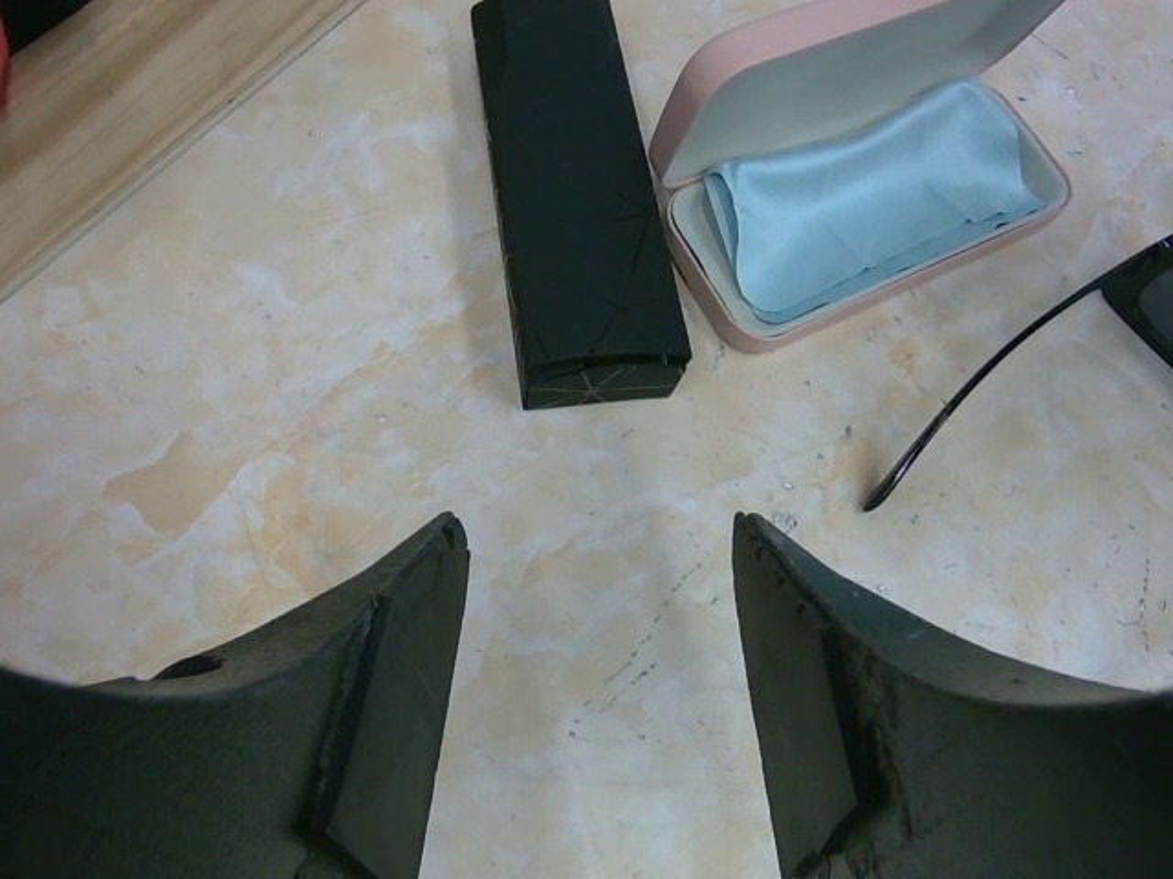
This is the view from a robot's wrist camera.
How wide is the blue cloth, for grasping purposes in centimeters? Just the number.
5

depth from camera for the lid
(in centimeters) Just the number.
22

